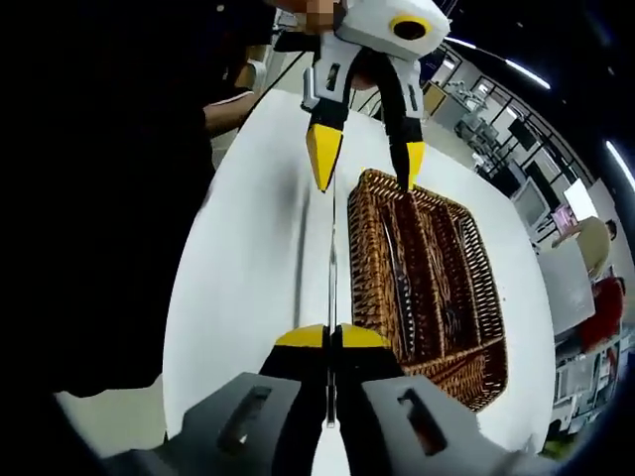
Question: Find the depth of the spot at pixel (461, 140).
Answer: 397 cm.

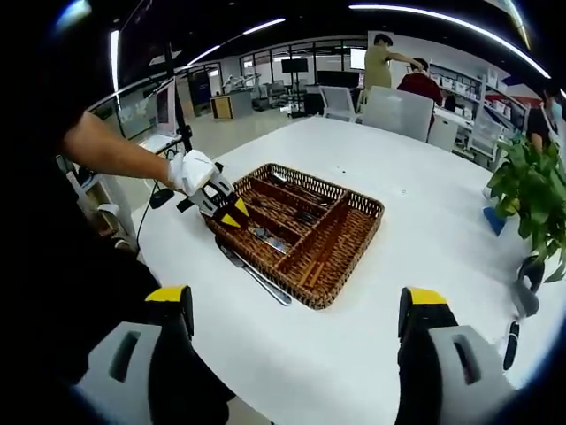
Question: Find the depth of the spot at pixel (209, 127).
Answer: 436 cm.

